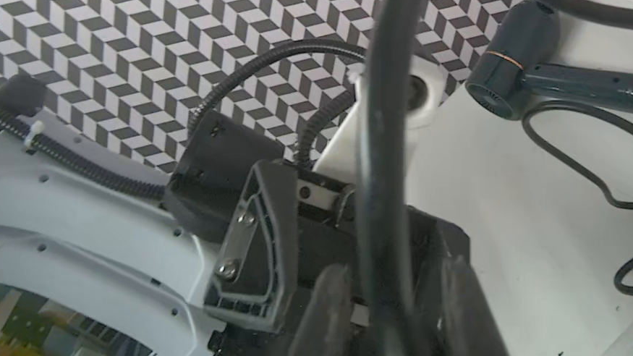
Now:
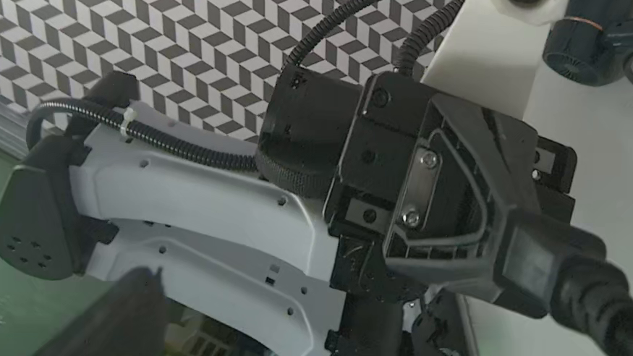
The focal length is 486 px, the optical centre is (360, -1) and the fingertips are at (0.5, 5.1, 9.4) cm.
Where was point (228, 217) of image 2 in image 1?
[120, 238]
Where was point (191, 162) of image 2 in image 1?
[94, 183]
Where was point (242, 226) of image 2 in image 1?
[133, 248]
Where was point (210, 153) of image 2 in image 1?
[116, 178]
